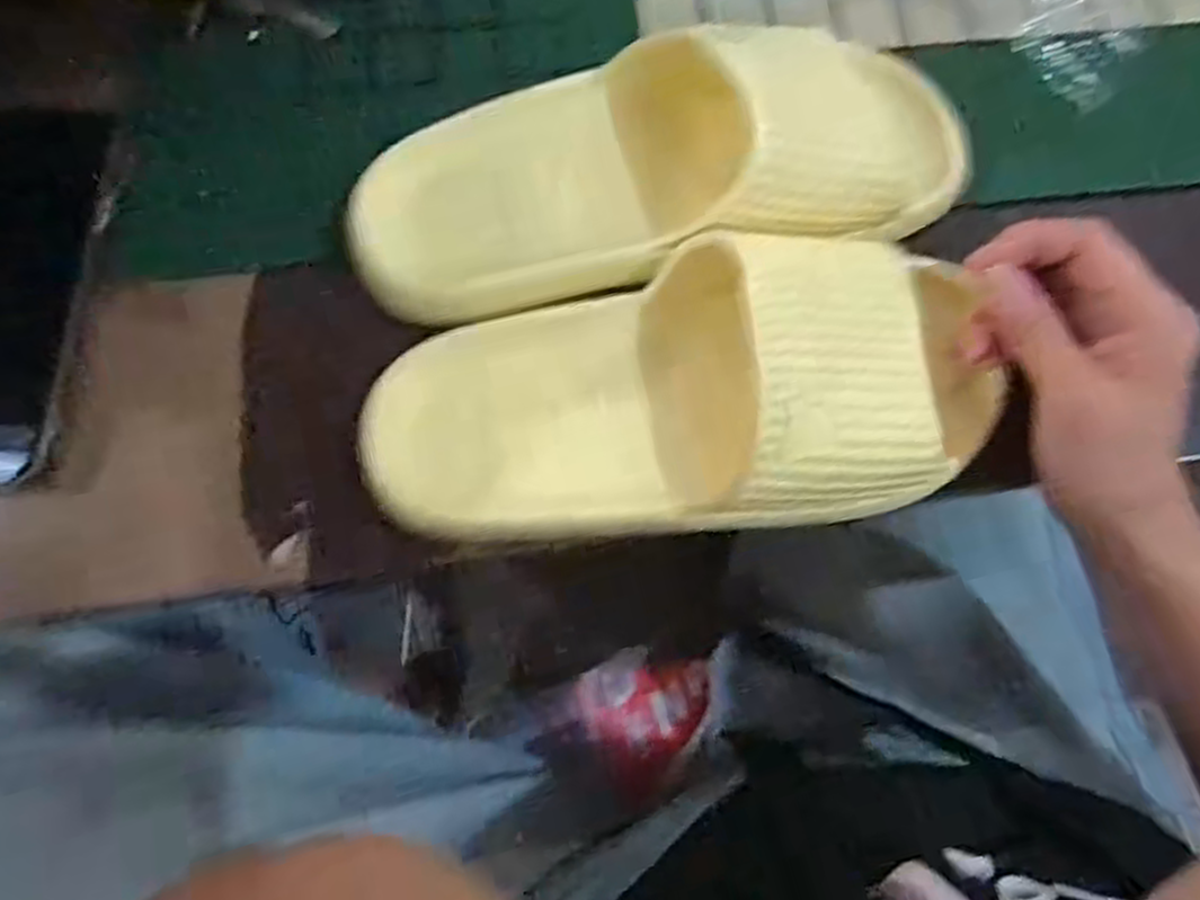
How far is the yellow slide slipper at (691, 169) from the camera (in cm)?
33.7
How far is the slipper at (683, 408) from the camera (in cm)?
31.5
